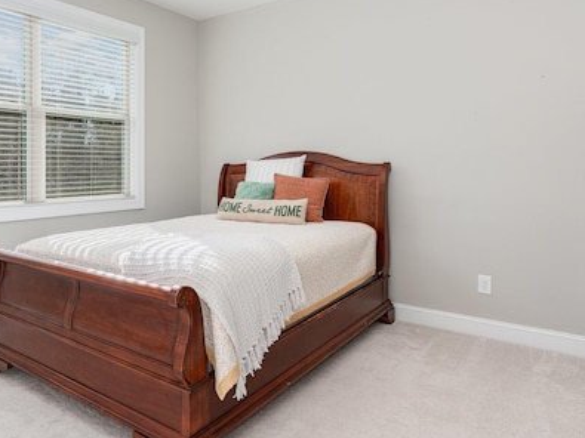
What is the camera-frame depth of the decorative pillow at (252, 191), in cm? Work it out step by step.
Edges: (235, 190), (274, 192)
Actual span across the line of sight ≈ 28.9 cm
Apparent span = √((274 − 235)² + (192 − 190)²) = 39 px
Focal length ≈ 460 px
Distance = focal length × actual span / apparent span = 460 × 28.9 / 39 = 340.9 cm
